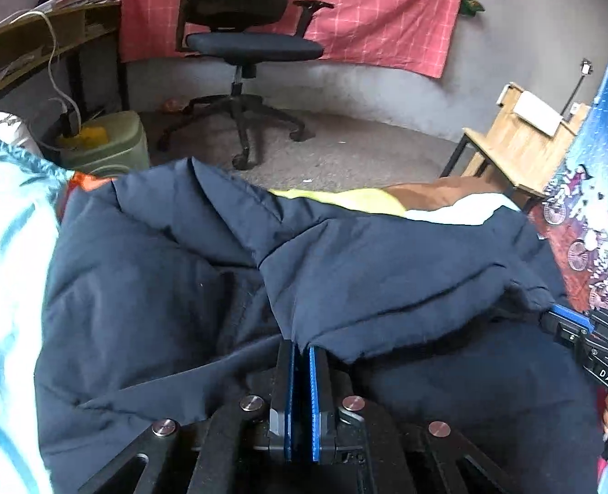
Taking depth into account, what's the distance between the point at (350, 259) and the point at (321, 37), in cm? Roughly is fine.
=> It comes to 153 cm.
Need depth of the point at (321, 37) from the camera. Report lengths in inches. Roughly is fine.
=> 46 in from the camera.
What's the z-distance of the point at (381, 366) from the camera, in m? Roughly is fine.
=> 0.12 m or so.
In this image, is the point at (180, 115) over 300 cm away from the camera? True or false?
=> False.
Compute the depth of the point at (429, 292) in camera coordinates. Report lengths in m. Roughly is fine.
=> That's 0.13 m.
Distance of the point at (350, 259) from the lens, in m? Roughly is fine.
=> 0.15 m from the camera.
